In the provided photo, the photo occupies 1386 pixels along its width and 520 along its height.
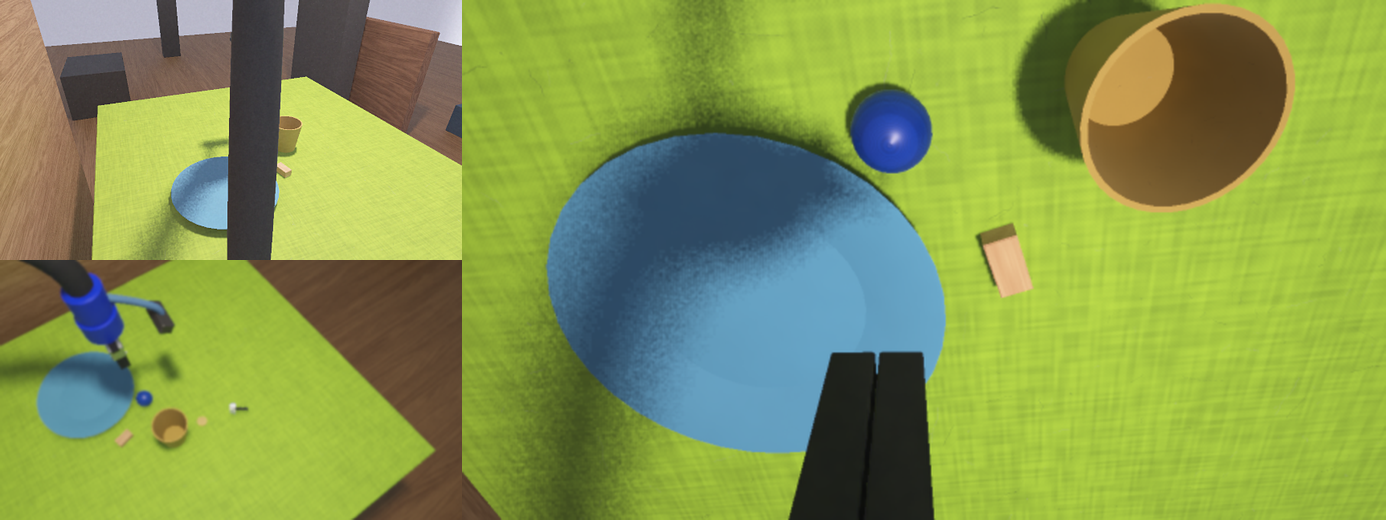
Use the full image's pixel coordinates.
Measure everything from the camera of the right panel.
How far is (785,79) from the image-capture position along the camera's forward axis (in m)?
0.289

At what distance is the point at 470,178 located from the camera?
12.45 inches

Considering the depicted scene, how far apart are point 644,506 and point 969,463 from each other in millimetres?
287

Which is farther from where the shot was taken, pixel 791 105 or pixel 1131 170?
pixel 791 105

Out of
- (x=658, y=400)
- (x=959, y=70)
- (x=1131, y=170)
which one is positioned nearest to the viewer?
(x=1131, y=170)

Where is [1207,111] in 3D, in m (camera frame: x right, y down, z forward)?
(0.137, -0.071, 0.260)

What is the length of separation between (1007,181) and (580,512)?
0.472m

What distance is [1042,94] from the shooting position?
11.60 inches

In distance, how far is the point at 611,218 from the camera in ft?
1.035

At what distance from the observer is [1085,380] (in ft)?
1.320

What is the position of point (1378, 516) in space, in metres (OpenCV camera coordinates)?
(0.414, 0.233, 0.491)

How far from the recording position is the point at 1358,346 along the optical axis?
0.388 m

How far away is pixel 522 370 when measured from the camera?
392 mm

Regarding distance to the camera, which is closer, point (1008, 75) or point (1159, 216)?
point (1008, 75)

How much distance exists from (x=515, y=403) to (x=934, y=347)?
324 mm

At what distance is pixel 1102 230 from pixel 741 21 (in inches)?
9.35

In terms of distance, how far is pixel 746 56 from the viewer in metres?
0.283

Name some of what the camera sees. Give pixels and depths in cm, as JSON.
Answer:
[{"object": "ball", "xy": [891, 130], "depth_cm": 26.2}, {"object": "plate", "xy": [736, 283], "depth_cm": 35.1}, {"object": "block", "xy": [1007, 261], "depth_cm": 32.8}, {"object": "cup", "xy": [1178, 103], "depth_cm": 28.0}]
